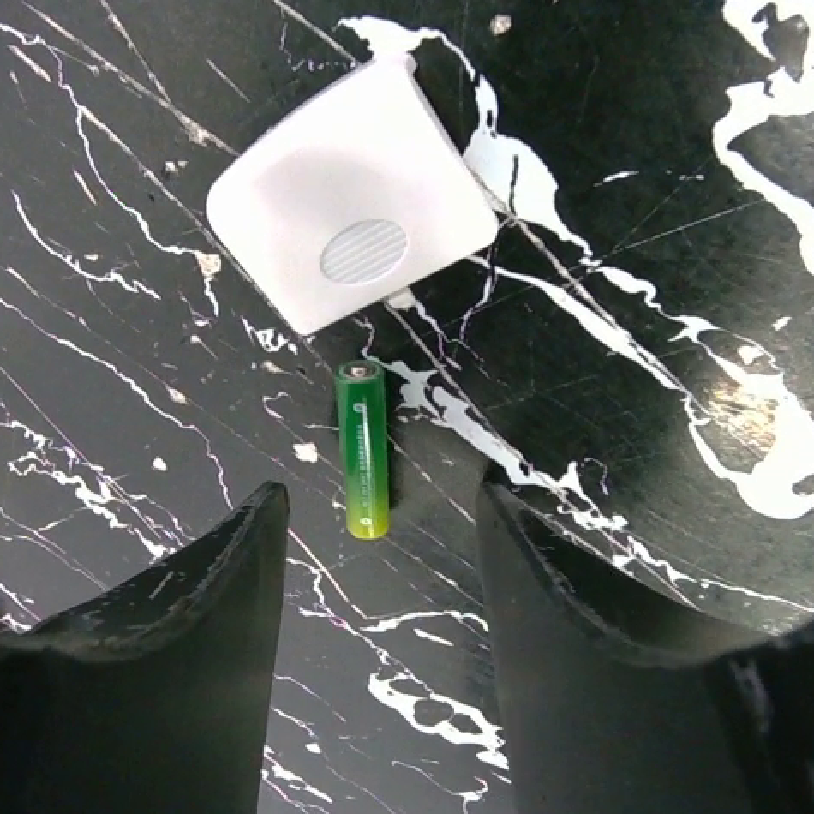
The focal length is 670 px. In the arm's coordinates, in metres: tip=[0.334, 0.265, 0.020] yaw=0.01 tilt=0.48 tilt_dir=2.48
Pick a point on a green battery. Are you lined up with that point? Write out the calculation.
Green battery: pixel (359, 381)
Where the gripper would land: (394, 492)
Gap right in the picture ≈ -0.007 m
Gap up in the picture ≈ 0.029 m
Picture right, in the arm's axes = (cos(yaw), sin(yaw)) = (cos(0.01), sin(0.01)) = (1.000, 0.010)
Picture up, in the arm's axes = (-sin(yaw), cos(yaw)) = (-0.010, 1.000)
Move = gap right * picture right + gap up * picture up = -0.007 * (1.000, 0.010) + 0.029 * (-0.010, 1.000) = (-0.007, 0.029) m
Target = tip + move = (0.334, 0.265) + (-0.007, 0.029) = (0.327, 0.294) m
Length of the move = sqrt((-0.007)^2 + 0.029^2) = 0.030 m
Lined up (within 0.02 m)? 0.030 >= 0.02, so no
